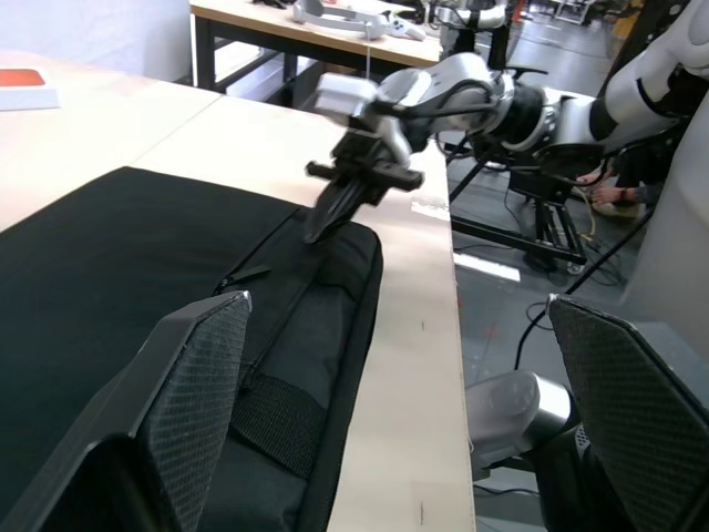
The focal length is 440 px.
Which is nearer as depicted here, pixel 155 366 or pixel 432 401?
pixel 155 366

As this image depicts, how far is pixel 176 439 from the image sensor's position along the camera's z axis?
0.211ft

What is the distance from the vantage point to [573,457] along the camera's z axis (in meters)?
0.375

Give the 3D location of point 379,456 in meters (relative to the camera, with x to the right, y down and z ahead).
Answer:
(0.016, 0.117, 0.267)

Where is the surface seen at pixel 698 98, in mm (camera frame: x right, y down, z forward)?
(272, -131, 338)

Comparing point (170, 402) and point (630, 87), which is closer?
point (170, 402)

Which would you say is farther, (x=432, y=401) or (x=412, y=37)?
(x=412, y=37)

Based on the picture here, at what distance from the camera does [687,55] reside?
316 millimetres

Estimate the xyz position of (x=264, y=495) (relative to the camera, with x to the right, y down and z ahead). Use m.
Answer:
(-0.044, 0.116, 0.217)

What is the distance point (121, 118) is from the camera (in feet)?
1.932

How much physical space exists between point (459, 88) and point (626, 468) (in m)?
0.351

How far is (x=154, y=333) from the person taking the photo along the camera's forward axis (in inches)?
2.91

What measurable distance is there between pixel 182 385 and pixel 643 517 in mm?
76

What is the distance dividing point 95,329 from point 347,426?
0.566 feet

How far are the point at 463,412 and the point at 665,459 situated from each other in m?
0.250

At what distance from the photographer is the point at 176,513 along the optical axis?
0.209 feet

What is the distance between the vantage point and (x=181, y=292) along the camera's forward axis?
1.035ft

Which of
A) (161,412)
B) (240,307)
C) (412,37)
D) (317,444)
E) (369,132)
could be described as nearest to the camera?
(161,412)

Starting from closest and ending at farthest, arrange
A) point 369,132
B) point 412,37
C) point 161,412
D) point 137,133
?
point 161,412 < point 369,132 < point 137,133 < point 412,37

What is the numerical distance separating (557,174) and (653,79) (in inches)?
4.98

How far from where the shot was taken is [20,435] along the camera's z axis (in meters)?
0.221

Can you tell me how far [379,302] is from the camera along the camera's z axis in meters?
0.386

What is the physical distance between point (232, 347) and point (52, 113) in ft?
2.121
